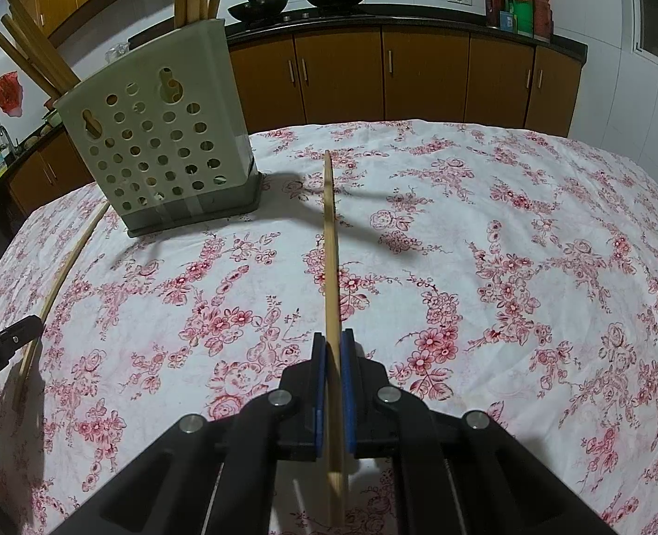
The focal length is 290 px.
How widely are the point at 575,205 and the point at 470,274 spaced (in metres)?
0.163

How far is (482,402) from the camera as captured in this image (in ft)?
0.341

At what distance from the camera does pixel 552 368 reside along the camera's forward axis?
0.345ft

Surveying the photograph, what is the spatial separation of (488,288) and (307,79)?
4.298 feet

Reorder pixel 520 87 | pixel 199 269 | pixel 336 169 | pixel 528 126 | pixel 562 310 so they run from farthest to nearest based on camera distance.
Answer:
pixel 528 126, pixel 520 87, pixel 336 169, pixel 199 269, pixel 562 310

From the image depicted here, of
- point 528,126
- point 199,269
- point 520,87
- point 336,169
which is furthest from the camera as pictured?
point 528,126

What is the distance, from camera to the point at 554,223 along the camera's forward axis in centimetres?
17.5

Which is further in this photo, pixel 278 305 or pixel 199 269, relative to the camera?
pixel 199 269

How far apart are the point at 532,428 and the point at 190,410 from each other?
0.162 meters

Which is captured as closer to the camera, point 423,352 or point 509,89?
point 423,352

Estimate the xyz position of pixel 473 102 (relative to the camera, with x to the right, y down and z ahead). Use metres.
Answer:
(0.721, -0.829, 1.133)

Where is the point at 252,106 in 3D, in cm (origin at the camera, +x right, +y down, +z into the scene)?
(-37.0, -77.6, 119.5)

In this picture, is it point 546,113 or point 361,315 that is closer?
point 361,315

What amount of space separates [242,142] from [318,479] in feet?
0.694

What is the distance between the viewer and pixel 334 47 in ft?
3.242

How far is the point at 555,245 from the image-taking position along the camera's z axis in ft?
0.522

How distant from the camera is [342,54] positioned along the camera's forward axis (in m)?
1.012

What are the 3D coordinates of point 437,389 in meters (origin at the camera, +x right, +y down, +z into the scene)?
(0.048, 0.054, 0.113)

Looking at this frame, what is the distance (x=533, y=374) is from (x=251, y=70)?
1.420 m

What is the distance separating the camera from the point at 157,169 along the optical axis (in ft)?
0.569

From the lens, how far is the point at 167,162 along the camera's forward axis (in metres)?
0.172

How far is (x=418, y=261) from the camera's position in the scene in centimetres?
16.3

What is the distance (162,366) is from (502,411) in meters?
0.173
